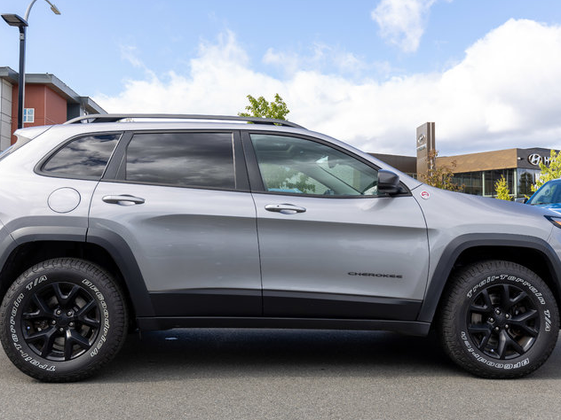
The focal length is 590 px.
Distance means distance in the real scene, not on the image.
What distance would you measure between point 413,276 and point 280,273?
922 mm

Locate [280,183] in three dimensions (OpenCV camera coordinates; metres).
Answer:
(0.00, -0.19, 4.22)

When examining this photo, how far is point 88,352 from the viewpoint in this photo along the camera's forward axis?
12.9ft

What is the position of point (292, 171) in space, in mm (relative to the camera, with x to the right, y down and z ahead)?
(86, -283, 4315)

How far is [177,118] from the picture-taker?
14.6ft

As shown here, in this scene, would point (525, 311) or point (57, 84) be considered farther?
point (57, 84)

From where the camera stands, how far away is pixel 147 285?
13.1 ft

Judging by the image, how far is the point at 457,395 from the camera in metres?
3.81

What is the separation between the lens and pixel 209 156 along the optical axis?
13.9 feet

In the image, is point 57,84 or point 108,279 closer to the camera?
point 108,279

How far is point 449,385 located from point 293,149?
1.96m

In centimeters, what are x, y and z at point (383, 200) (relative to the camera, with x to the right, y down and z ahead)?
(72, -7, 416)

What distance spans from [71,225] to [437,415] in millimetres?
2605

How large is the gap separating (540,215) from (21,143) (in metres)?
3.83

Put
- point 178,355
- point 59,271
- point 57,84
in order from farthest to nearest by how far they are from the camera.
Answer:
1. point 57,84
2. point 178,355
3. point 59,271

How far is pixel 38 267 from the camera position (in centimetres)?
397

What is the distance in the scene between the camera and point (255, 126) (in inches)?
173

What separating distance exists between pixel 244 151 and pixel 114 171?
3.09 ft

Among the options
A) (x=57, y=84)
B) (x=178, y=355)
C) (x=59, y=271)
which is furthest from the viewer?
(x=57, y=84)

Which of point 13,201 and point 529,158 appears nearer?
point 13,201

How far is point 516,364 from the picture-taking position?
417 cm

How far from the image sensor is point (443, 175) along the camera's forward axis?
19.2 metres

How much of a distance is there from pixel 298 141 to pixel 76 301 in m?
1.93
